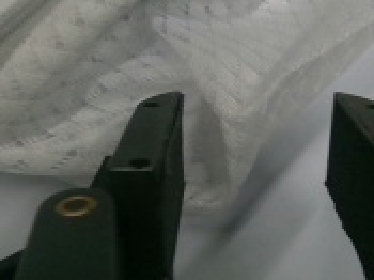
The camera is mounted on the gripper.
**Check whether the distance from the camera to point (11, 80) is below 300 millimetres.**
Yes

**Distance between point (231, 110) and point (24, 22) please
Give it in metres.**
0.068 metres

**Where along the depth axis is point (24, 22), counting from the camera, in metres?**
0.140 metres

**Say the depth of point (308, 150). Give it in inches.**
5.1 inches

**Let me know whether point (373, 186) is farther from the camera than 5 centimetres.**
Yes

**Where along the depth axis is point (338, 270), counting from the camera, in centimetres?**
12.8 centimetres

